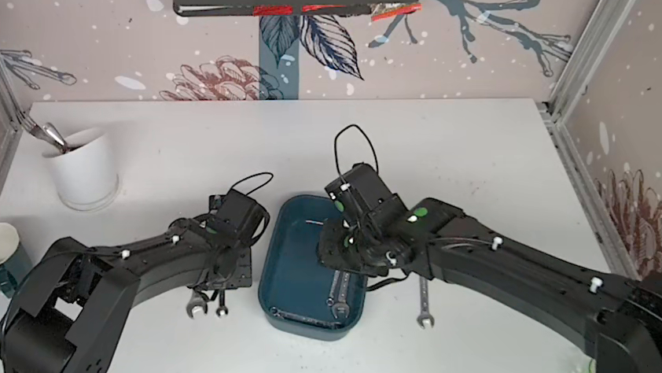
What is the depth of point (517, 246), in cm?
56.2
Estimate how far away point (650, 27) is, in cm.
98.8
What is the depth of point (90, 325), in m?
0.50
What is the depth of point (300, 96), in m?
1.26
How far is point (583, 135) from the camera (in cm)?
120.0
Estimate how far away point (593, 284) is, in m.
0.49
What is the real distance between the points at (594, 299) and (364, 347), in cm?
46.4
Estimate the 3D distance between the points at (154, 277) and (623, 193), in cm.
92.4
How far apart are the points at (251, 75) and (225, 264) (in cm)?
59.2
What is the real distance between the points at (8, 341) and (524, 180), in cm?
96.5
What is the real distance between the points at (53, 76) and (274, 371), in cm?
76.0
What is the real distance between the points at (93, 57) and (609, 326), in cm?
101.4
